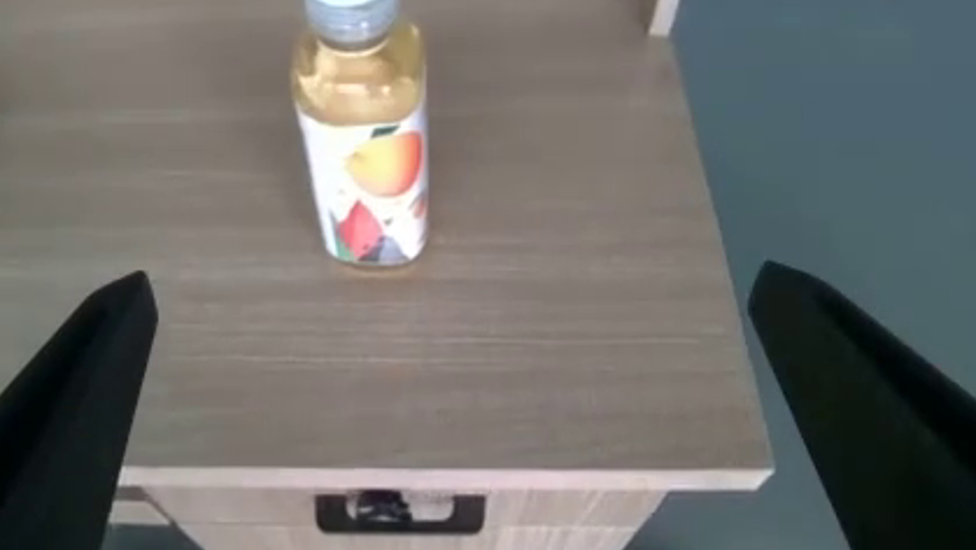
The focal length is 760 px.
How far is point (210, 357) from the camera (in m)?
0.439
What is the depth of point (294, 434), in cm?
41.4
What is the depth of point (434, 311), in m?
0.451
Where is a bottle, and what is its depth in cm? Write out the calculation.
Location: (357, 54)
Endpoints: (299, 108), (425, 106)
Apparent size = √((425 − 299)² + (108 − 106)²) = 126 px
Real size ≈ 6.0 cm
Distance = focal length × real size ÷ apparent size = 760 × 6.0 ÷ 126 = 36.2 cm
